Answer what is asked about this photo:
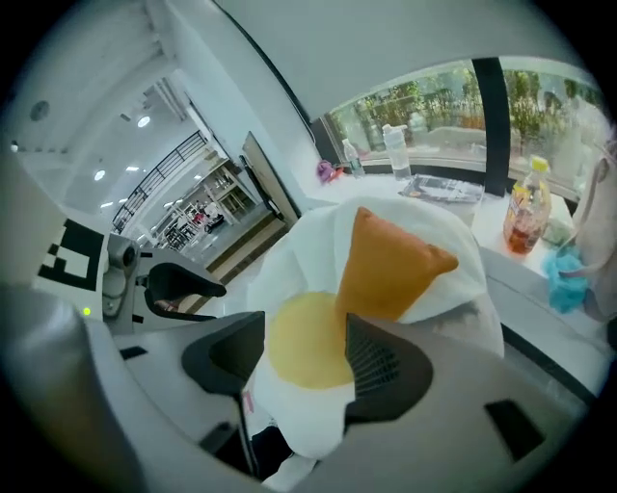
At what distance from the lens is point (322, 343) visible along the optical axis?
0.421 m

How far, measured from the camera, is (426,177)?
0.439 meters

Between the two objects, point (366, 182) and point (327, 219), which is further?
point (366, 182)

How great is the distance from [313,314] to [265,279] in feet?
0.960

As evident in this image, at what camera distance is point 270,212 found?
1837mm

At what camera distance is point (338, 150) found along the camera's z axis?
3.029 feet

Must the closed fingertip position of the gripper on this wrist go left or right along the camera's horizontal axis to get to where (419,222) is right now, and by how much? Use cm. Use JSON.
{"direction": "right", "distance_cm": 25.4}

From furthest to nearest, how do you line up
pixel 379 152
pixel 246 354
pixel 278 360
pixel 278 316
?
pixel 379 152 → pixel 278 316 → pixel 278 360 → pixel 246 354

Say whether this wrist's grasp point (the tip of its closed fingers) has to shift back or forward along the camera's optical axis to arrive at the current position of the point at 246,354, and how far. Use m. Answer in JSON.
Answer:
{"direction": "back", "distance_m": 0.039}

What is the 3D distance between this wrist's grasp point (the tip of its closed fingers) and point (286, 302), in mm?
545

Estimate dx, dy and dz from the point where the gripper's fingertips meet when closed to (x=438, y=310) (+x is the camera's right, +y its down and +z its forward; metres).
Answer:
(0.251, 0.073, 0.099)

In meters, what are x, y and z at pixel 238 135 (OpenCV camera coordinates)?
(-0.696, -1.080, 1.165)

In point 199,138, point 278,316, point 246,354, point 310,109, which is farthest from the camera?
point 199,138

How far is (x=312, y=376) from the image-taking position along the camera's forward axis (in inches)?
13.78

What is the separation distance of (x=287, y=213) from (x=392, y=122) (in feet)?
4.195

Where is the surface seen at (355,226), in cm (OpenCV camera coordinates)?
(9.4, -3.4, 28.4)

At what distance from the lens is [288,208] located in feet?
4.808

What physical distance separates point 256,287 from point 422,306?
0.659 meters

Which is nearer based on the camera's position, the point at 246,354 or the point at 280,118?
the point at 246,354

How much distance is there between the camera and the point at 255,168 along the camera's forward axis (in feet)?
5.131

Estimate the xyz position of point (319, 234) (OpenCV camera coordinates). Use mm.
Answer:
(44, -37, 577)

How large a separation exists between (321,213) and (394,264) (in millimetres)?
403

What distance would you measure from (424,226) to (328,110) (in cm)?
76.2

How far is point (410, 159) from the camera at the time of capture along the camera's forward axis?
0.541 m

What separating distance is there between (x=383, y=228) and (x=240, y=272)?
1.599 meters

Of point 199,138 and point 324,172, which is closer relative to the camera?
point 324,172

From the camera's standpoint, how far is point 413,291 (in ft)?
0.643
